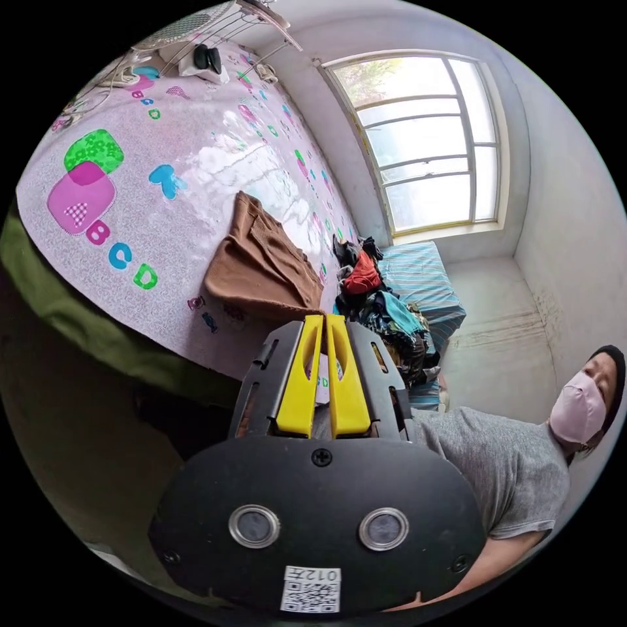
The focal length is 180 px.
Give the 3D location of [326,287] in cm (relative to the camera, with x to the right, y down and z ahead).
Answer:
(6.3, -16.4, 96.8)

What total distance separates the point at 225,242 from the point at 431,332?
2.012m

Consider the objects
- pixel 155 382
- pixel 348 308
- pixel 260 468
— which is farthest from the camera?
pixel 348 308

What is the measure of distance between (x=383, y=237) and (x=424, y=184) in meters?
0.969

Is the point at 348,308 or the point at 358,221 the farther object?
the point at 358,221

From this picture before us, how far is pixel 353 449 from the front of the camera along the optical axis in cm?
4.9

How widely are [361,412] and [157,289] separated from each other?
0.339 m

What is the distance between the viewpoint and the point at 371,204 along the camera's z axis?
78.37 inches

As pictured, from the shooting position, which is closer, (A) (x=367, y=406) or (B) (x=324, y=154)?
(A) (x=367, y=406)

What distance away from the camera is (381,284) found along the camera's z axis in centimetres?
137.8

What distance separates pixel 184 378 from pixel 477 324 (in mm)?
2998

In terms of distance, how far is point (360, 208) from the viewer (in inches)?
80.68

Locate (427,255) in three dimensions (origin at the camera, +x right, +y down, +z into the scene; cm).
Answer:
(145.3, -82.2, 204.1)

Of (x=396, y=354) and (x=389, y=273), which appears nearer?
(x=396, y=354)

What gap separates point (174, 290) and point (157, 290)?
0.032m

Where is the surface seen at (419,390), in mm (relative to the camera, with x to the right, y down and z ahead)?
(966, 666, 1465)

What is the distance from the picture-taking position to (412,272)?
1.987 meters

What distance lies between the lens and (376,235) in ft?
7.684

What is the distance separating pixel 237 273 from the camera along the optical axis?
416 mm

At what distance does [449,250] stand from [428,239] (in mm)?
464

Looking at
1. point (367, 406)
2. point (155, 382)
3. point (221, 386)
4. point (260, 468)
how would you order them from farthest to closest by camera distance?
point (221, 386), point (155, 382), point (367, 406), point (260, 468)

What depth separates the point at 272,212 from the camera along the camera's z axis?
0.594 m

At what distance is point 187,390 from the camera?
0.894 feet
